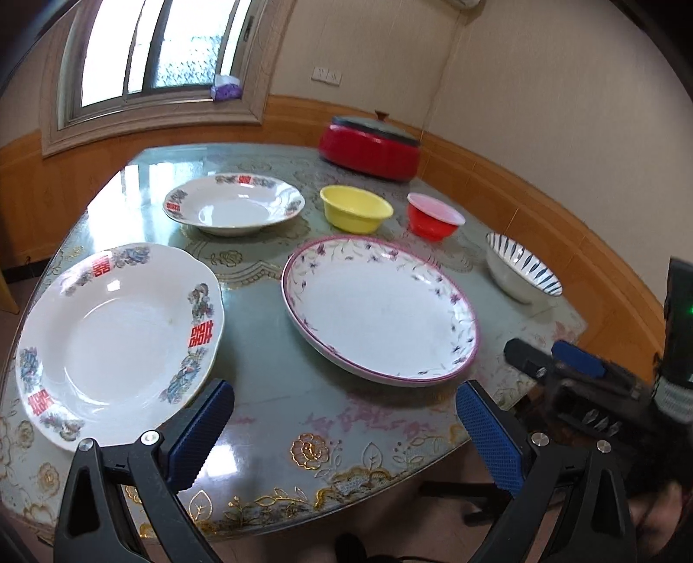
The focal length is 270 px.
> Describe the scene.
A shiny table with a gold floral pattern holds several decorated plates, a few bowls and a red pot with a dark lid. Behind it are a window and a pale wall with orange-brown paneling below. Black gripper jaws with blue pads reach in from the bottom of the view.
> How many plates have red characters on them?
There are two plates with red characters.
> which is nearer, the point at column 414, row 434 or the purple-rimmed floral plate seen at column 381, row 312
point at column 414, row 434
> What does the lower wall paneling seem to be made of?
Wood, or something wood-like
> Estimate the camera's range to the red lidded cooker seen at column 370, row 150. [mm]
638
